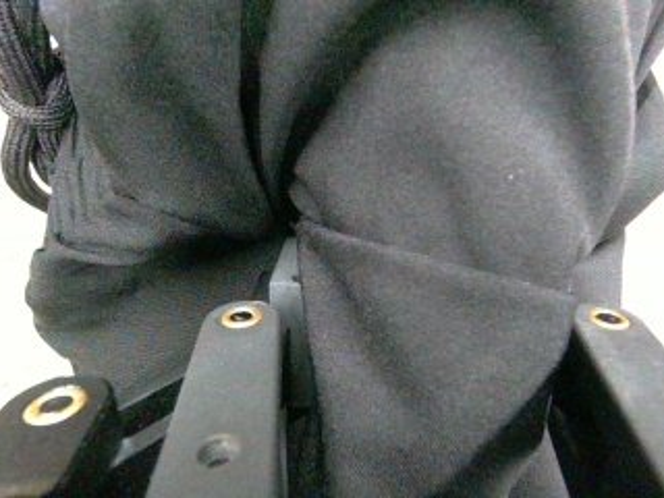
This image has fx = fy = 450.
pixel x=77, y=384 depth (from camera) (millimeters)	64
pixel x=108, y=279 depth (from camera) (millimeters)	115
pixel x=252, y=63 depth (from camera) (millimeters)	80
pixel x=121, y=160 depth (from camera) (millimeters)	95
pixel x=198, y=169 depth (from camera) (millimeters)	94
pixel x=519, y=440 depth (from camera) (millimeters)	71
